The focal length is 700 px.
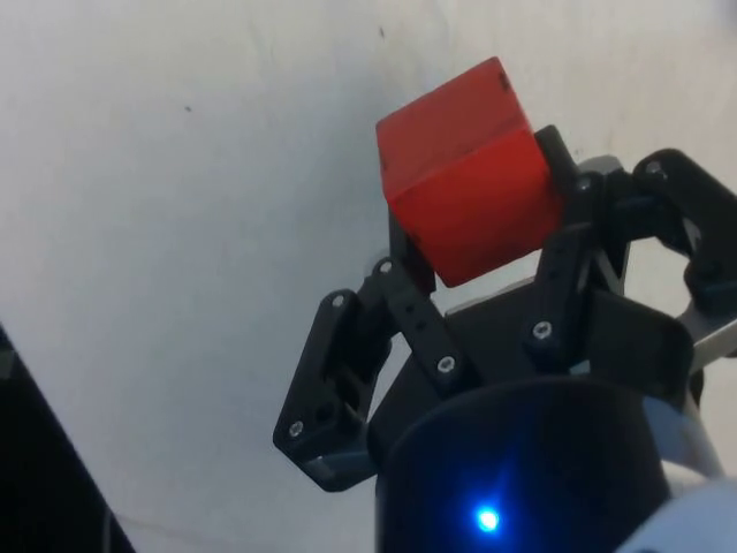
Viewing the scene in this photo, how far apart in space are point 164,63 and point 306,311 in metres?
0.172

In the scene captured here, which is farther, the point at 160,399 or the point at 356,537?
the point at 356,537

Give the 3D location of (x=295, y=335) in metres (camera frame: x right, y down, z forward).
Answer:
(-0.051, 0.031, 0.468)

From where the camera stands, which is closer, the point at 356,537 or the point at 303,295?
the point at 303,295

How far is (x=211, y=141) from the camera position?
1.283ft

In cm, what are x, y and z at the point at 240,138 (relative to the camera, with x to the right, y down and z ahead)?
(-7.3, -8.3, 38.9)

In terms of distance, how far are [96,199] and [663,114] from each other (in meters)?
0.321

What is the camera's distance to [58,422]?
0.533 meters

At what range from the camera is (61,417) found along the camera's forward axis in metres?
0.527

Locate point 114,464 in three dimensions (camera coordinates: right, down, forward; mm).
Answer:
(-202, 138, 555)

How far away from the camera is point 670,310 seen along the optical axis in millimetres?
440

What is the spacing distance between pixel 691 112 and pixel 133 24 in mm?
290

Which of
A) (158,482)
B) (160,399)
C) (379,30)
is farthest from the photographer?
(158,482)

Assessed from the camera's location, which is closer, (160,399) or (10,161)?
(10,161)

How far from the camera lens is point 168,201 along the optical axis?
0.414m

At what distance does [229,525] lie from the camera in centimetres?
59.1

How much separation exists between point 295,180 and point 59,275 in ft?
0.563

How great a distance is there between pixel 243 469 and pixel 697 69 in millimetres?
412

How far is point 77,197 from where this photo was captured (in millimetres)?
417

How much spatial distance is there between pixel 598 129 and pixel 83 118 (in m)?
0.279

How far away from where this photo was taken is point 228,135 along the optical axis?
38.8 cm

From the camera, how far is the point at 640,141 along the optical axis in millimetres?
378

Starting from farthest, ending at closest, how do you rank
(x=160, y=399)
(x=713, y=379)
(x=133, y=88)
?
(x=160, y=399) → (x=713, y=379) → (x=133, y=88)
